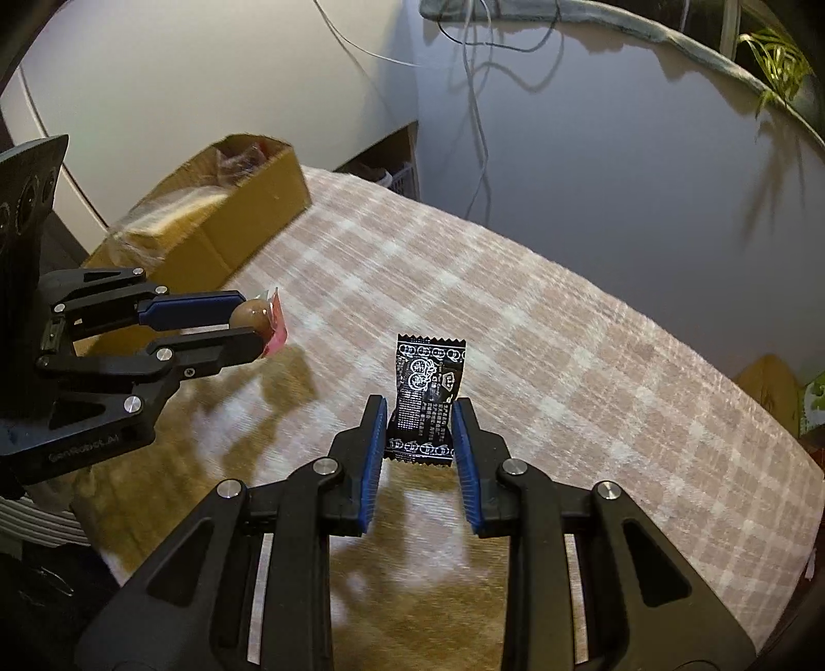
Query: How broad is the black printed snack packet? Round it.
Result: Approx. 2 cm
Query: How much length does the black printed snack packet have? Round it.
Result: Approx. 5 cm
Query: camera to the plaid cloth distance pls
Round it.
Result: Approx. 16 cm
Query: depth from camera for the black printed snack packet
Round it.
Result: Approx. 13 cm
